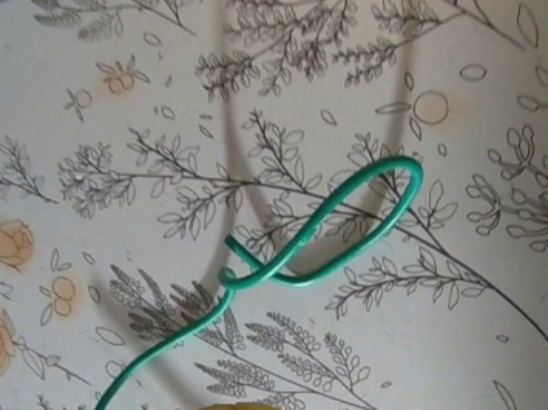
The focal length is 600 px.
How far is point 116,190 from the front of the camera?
0.19 m

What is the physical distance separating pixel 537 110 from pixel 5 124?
0.544 feet

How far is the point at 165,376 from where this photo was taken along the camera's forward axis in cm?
19.2

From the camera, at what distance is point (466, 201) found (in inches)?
6.52

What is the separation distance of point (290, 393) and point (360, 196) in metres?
0.06

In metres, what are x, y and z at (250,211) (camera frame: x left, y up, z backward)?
(0.007, -0.002, -0.181)

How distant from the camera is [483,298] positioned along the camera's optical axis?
0.17 m

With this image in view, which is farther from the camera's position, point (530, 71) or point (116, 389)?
point (116, 389)

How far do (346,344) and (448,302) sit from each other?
31 millimetres

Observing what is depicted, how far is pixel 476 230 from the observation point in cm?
16.5

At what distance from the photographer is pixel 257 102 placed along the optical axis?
179mm

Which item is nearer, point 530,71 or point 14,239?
point 530,71

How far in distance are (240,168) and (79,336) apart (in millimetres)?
80

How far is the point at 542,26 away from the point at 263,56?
0.243 feet

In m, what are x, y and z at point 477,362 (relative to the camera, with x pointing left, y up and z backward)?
(-0.055, -0.043, -0.167)

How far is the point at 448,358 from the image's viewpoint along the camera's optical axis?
0.555 feet

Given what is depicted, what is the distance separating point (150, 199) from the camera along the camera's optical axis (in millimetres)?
189

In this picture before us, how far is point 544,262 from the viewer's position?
0.16 metres

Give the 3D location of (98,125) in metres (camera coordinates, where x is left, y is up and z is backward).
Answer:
(0.057, 0.026, -0.192)

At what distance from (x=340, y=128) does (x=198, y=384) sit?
0.297ft
